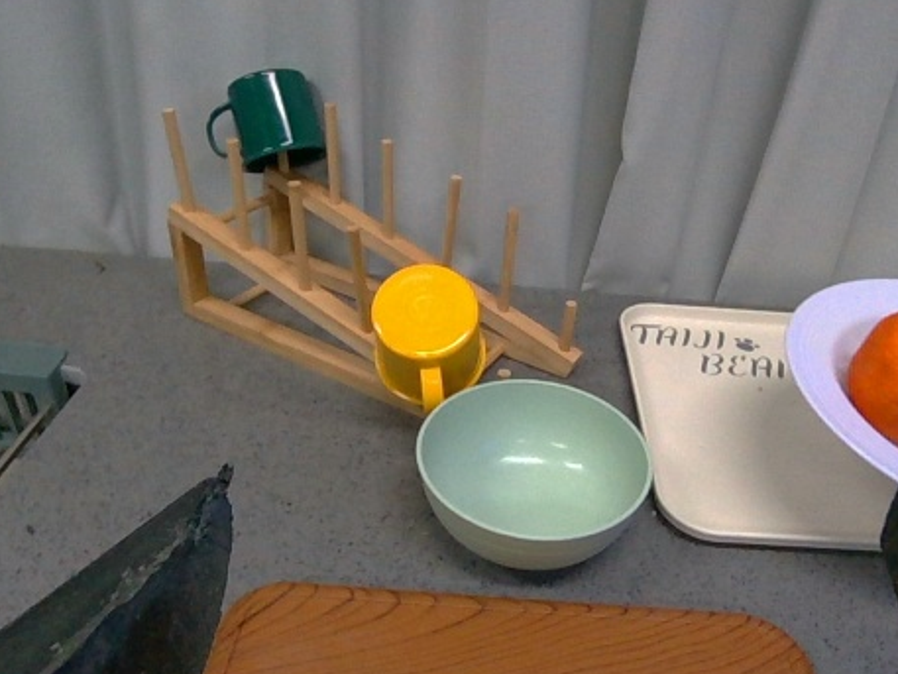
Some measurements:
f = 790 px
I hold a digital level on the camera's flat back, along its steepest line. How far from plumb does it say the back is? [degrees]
32
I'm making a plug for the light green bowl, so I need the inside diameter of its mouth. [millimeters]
131
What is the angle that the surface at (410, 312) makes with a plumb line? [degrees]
52
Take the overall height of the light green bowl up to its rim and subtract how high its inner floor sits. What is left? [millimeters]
51
